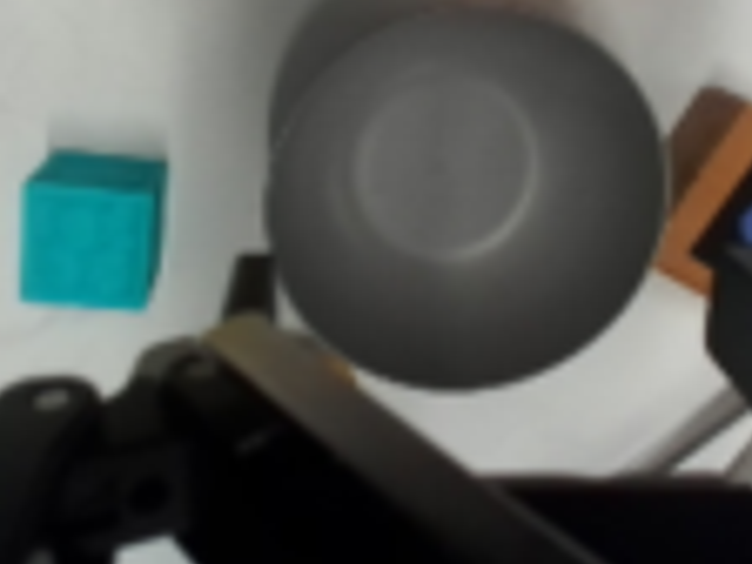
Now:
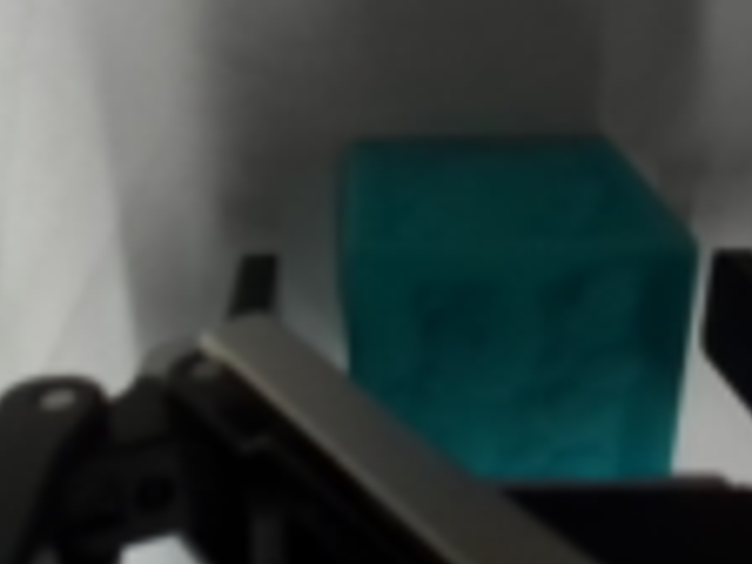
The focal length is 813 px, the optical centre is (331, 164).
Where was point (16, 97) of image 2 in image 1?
out of view
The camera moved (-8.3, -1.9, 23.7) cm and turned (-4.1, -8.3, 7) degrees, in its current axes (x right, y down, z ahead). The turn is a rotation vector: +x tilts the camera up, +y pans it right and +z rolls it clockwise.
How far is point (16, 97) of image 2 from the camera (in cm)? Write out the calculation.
In image 1: out of view, so can't triangulate
Depth by eye ~ 17.3 cm
